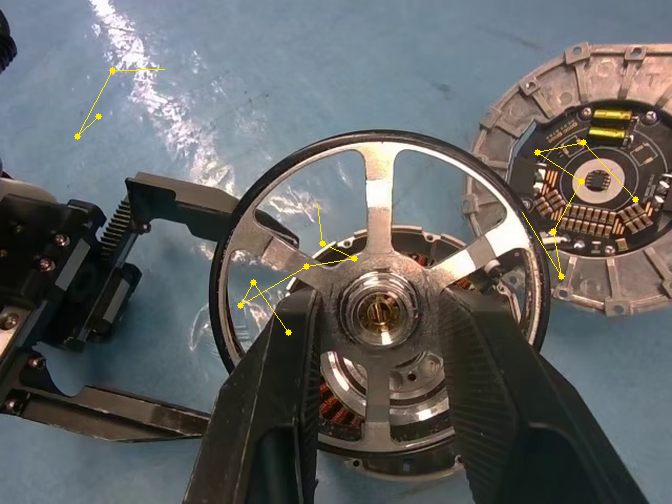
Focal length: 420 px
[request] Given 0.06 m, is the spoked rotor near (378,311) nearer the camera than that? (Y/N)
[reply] N
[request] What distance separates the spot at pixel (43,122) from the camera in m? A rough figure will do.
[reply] 0.28 m
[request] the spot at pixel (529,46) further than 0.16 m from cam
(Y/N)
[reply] Y
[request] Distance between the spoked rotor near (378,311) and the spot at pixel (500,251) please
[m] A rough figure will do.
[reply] 0.03 m
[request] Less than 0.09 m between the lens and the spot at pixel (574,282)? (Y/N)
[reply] N
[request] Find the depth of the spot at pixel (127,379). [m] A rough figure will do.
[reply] 0.20 m
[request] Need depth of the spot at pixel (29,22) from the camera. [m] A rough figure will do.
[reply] 0.34 m
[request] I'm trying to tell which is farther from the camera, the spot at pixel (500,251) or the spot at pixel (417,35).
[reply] the spot at pixel (417,35)
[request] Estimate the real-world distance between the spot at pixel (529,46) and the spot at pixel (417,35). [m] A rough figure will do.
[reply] 0.07 m
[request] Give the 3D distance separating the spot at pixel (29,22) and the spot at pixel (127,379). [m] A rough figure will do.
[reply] 0.32 m
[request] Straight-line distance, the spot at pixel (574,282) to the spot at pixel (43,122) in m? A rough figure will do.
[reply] 0.33 m
